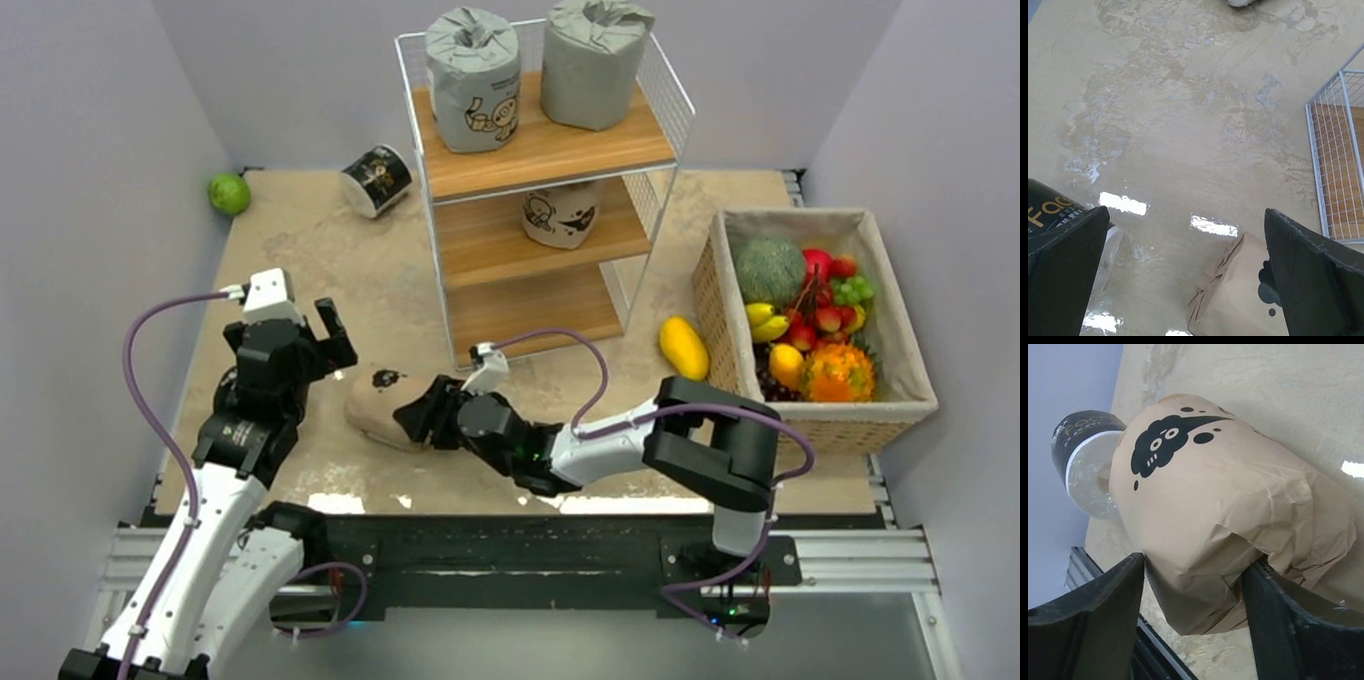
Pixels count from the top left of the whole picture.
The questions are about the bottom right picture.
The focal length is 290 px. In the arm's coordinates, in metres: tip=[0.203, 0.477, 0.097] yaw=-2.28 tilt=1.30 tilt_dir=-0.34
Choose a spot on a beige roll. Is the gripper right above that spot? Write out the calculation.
Beige roll: pixel (1232, 491)
Spot straight below the gripper: (1191, 559)
Gap right in the image ≈ 0.047 m
Gap up in the image ≈ 0.019 m
Image right, in the arm's axes = (cos(yaw), sin(yaw)) = (cos(-2.28), sin(-2.28)) = (-0.651, -0.759)
Image up, in the arm's axes = (-sin(yaw), cos(yaw)) = (0.759, -0.651)
Move = gap right × image right + gap up × image up = 0.047 × (-0.651, -0.759) + 0.019 × (0.759, -0.651) = (-0.016, -0.048) m
New position = tip + move = (0.203, 0.477) + (-0.016, -0.048) = (0.187, 0.429) m
Distance to move = √((-0.016)² + (-0.048)²) = 0.051 m
Lined up (within 0.02 m)? 0.051 ≥ 0.02, so no
